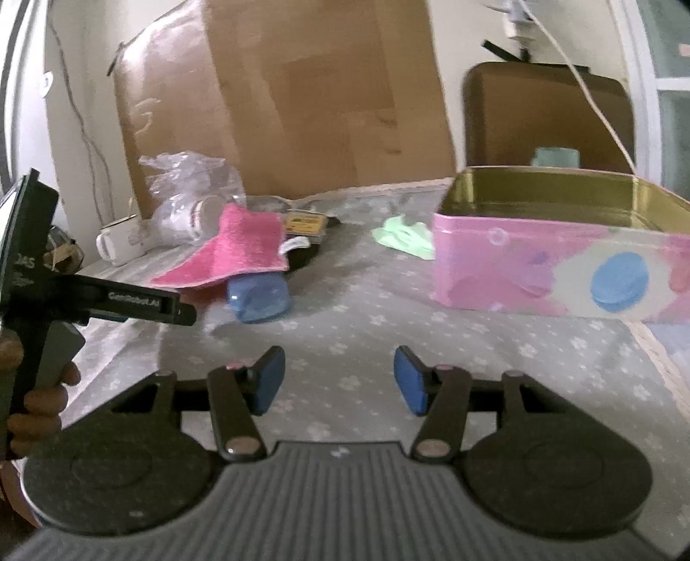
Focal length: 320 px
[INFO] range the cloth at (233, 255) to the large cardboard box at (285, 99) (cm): 37.4
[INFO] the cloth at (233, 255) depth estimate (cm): 28.1
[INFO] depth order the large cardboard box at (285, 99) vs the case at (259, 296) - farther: large cardboard box
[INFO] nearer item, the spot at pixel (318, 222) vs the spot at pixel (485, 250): spot at pixel (485, 250)
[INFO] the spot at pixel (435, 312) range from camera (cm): 21.5
